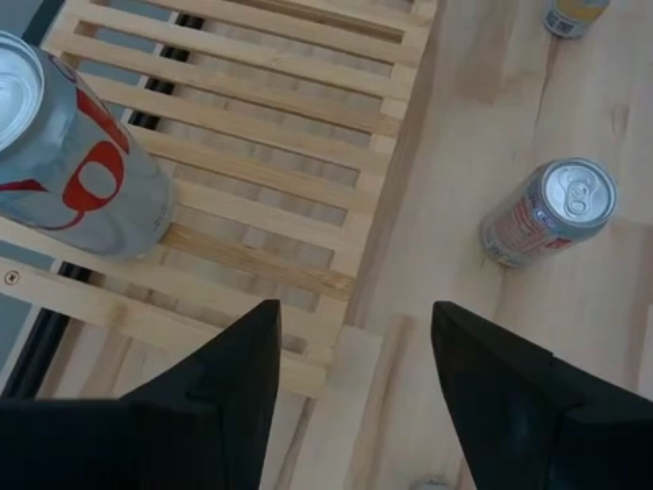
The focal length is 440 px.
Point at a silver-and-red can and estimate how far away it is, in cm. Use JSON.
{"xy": [11, 131], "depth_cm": 14.8}
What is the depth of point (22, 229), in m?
0.265
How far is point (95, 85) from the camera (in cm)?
29.1
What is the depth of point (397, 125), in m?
0.282
